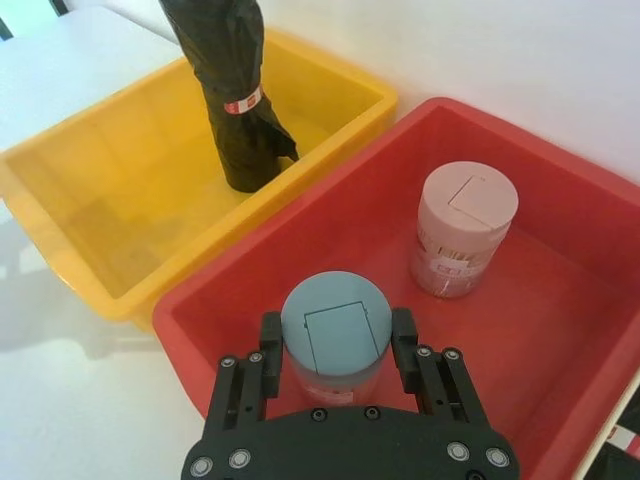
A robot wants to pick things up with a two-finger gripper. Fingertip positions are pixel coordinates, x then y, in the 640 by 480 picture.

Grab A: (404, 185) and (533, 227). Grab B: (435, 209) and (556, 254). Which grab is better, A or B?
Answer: A

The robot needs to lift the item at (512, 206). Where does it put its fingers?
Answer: [[400, 210], [520, 248]]

